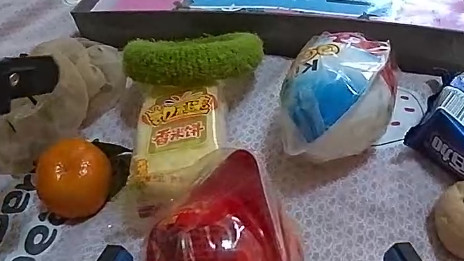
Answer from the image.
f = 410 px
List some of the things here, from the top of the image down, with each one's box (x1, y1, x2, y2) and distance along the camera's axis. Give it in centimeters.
1. green fuzzy object: [123, 32, 264, 87], 19.3 cm
2. yellow packaged snack: [131, 86, 226, 200], 17.5 cm
3. orange tangerine: [36, 138, 112, 219], 16.9 cm

